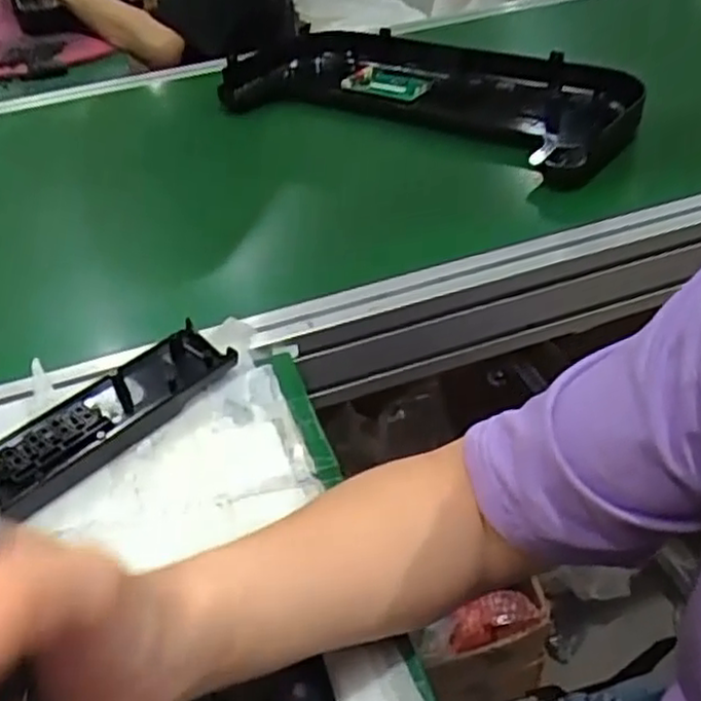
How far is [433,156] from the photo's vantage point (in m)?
0.896

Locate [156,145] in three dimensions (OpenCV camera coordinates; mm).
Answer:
(-269, -284, 1032)

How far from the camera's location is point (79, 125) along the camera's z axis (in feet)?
3.298

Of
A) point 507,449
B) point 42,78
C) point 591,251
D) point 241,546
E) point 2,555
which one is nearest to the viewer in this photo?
point 2,555

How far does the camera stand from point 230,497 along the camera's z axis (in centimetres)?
43.8

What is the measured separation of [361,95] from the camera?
0.874 metres

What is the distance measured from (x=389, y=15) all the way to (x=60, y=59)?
2.867ft

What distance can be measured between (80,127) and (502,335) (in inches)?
27.09

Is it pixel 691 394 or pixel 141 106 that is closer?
pixel 691 394

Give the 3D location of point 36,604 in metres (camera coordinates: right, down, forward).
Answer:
(-0.065, 0.053, 0.154)

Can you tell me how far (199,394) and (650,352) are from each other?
0.983 ft

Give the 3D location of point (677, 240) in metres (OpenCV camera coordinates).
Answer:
(0.273, -0.092, 0.619)

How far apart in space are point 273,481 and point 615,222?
1.215 ft

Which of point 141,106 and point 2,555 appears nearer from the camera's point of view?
point 2,555

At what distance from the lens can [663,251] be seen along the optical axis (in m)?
0.623

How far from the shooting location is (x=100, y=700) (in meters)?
0.198

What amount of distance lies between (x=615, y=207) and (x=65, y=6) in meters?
0.926

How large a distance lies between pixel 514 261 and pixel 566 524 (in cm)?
29.8

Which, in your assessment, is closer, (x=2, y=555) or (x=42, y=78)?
(x=2, y=555)

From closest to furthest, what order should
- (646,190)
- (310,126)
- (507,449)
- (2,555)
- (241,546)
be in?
(2,555) → (241,546) → (507,449) → (646,190) → (310,126)

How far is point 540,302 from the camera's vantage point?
0.615 meters

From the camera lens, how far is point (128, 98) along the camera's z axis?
0.986 metres

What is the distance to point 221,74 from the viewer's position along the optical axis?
0.943m
